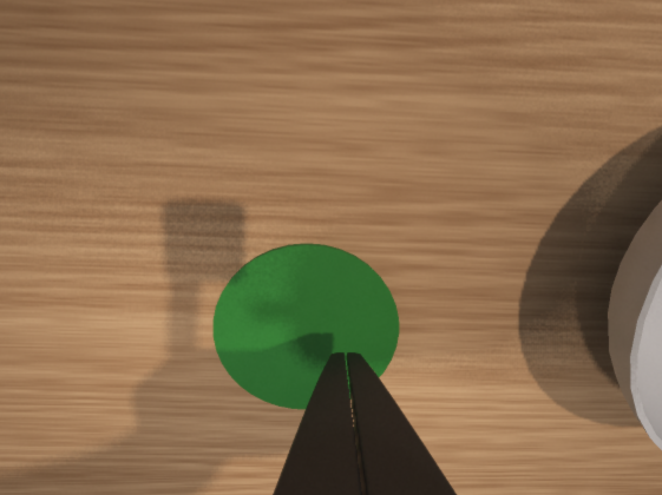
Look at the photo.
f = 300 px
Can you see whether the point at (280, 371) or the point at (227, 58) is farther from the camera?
The point at (280, 371).

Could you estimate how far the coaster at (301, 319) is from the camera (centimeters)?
17 centimeters.

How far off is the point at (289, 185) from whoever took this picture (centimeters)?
15 centimeters.

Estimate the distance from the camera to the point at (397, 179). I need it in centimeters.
15 centimeters.

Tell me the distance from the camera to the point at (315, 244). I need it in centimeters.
16 centimeters.

